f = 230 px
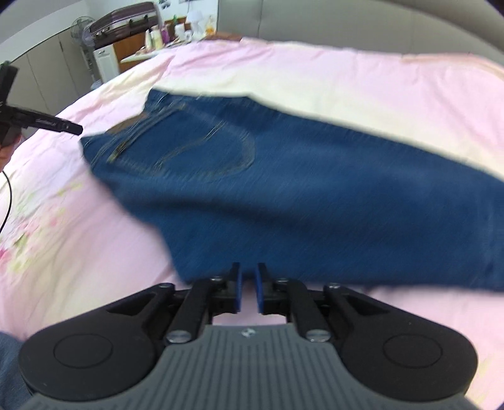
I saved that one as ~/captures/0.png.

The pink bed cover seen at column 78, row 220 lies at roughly 24.4 cm from the camera.
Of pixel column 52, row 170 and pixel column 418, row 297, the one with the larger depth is pixel column 52, row 170.
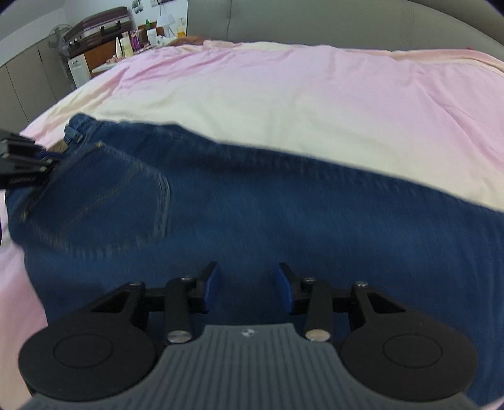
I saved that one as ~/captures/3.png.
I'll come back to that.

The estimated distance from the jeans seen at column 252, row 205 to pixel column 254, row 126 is 11.9 cm.
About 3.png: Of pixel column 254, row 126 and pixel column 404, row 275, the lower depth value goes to pixel column 404, row 275.
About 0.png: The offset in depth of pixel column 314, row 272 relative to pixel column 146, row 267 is -3.9 cm.
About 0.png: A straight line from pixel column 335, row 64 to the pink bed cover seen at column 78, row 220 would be 59.8 cm long.
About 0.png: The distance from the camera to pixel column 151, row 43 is 103.6 cm.
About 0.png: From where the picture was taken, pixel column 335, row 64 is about 45.1 cm away.
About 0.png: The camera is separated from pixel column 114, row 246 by 21.7 cm.
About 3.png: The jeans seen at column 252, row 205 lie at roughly 18.6 cm from the camera.
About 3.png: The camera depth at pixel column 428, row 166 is 20.4 cm.
